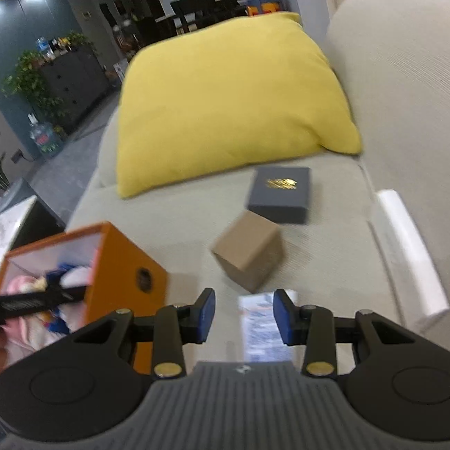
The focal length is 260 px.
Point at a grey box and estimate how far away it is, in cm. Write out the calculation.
Location: (279, 196)
Opposite edges: (250, 193), (309, 196)
Size in the image = √((309 - 250)² + (196 - 193)²) = 59 px
Actual size ≈ 7.3 cm
Depth = focal length · actual size / size in the image = 260 · 7.3 / 59 = 32.2 cm
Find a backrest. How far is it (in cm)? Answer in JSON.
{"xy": [432, 75], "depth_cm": 17.3}
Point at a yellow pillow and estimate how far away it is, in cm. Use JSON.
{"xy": [240, 91], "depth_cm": 36.6}
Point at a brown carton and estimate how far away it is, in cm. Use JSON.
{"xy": [248, 250], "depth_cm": 24.1}
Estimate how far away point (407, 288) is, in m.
0.214
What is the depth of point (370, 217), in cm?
29.9
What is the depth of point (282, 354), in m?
0.224
